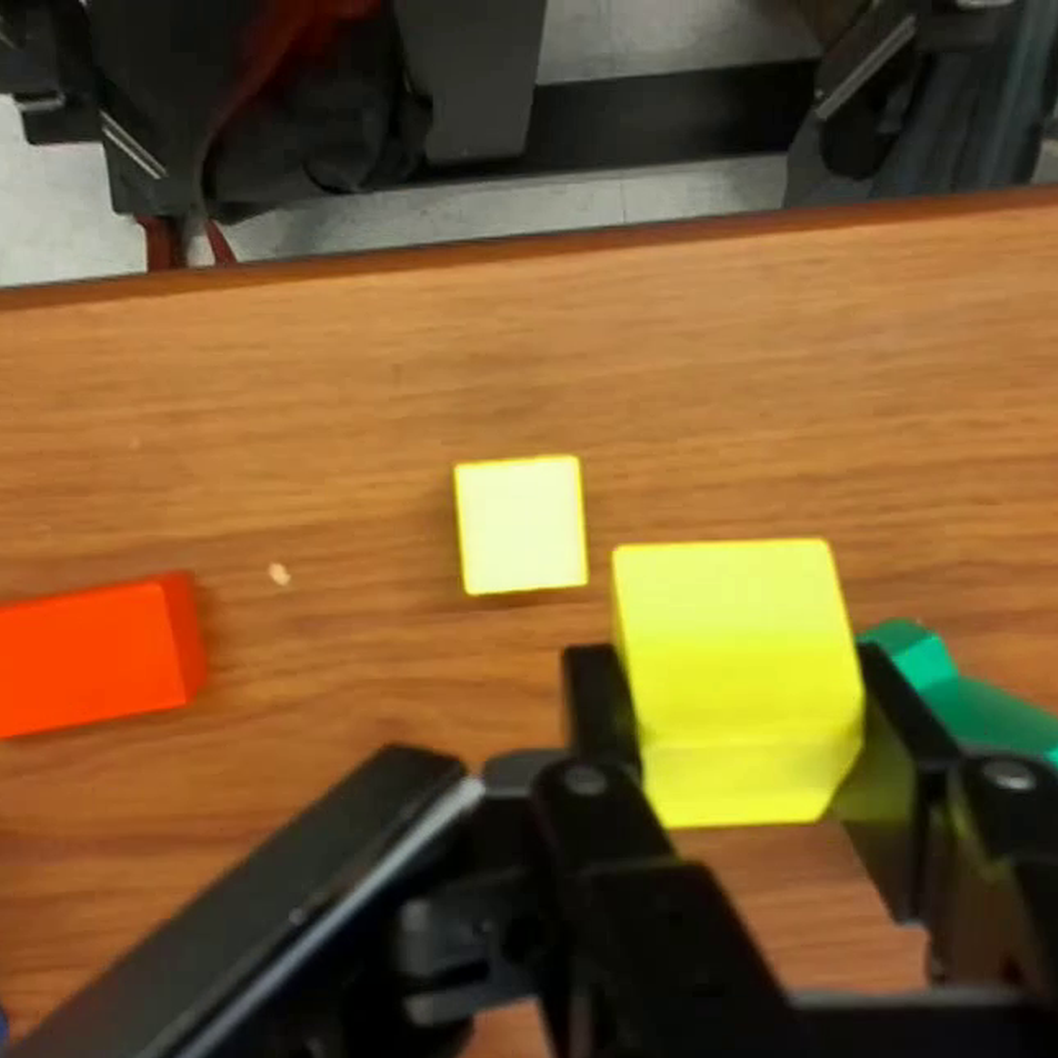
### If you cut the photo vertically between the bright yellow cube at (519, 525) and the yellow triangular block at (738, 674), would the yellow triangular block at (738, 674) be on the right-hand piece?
yes

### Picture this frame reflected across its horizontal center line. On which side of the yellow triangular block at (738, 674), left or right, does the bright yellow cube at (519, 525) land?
left

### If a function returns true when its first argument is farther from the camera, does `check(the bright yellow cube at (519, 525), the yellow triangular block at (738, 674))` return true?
yes

